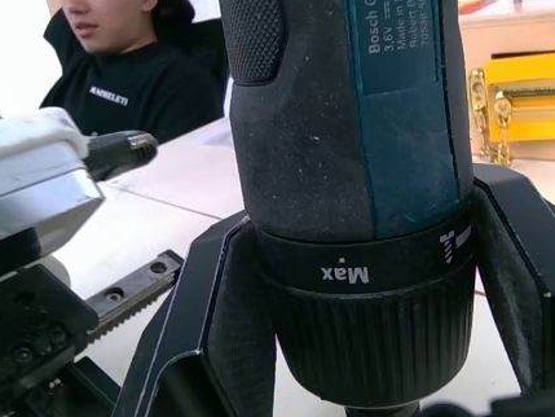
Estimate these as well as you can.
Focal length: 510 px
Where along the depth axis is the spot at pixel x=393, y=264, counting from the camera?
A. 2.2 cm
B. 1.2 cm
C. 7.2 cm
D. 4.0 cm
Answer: C
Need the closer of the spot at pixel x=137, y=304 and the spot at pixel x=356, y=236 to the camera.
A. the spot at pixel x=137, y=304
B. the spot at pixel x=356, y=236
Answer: B
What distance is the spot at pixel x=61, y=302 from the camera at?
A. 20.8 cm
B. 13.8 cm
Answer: B
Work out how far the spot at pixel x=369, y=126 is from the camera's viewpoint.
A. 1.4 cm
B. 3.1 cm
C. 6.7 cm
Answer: C
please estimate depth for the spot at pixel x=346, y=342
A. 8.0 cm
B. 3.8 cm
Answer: A
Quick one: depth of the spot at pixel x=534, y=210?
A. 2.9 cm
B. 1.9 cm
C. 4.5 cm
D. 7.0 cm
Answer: D
